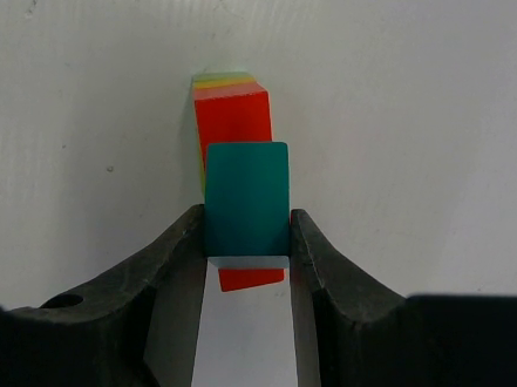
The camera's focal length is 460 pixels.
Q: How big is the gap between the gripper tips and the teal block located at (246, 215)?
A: 1.0 cm.
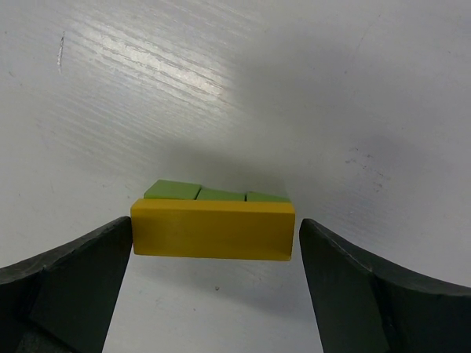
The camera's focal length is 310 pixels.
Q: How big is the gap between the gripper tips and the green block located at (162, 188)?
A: 3.7 cm.
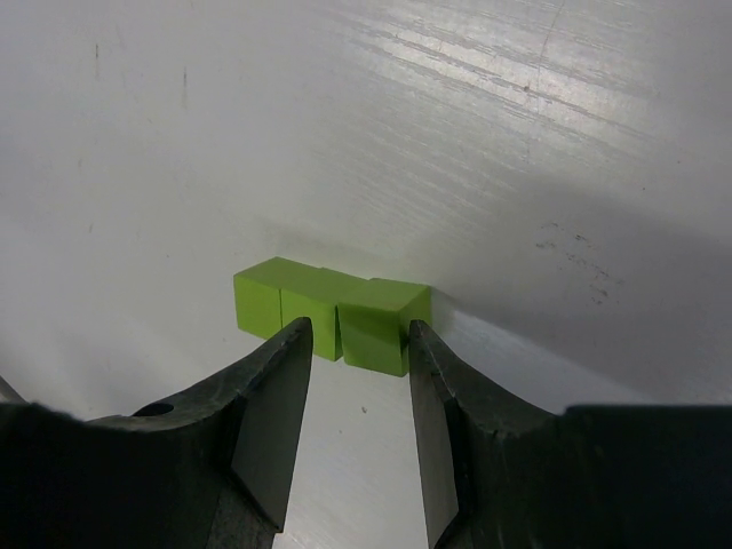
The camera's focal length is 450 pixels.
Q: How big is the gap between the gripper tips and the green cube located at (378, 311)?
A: 1.0 cm.
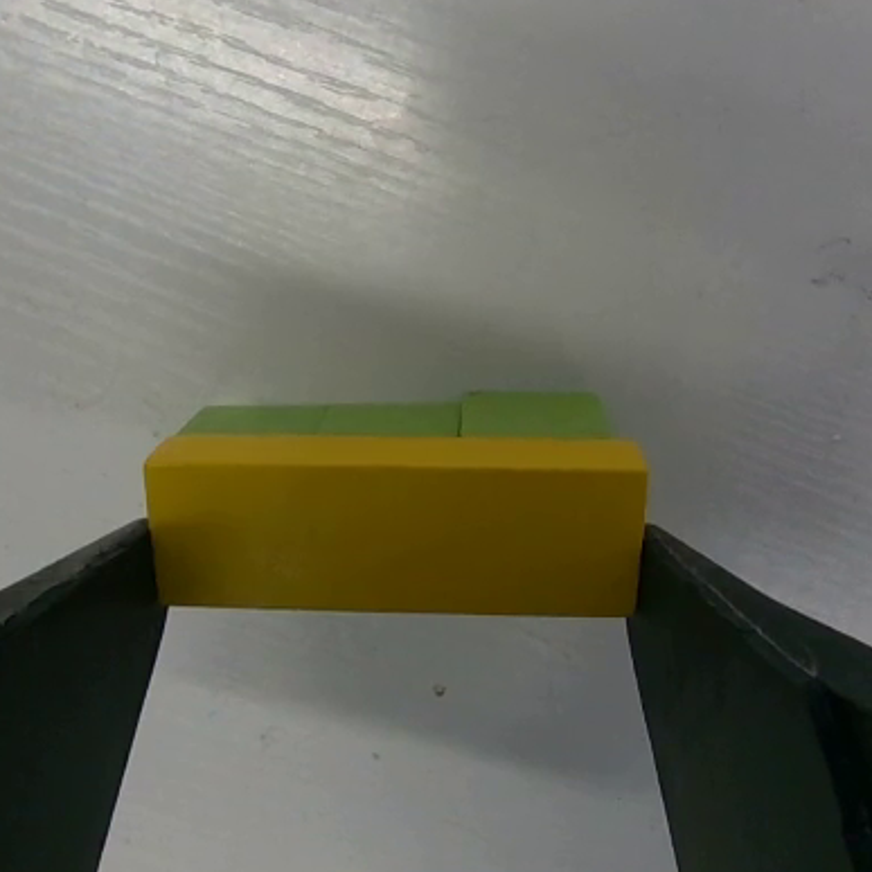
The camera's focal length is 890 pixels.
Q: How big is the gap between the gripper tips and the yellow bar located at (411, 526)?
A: 1.9 cm.
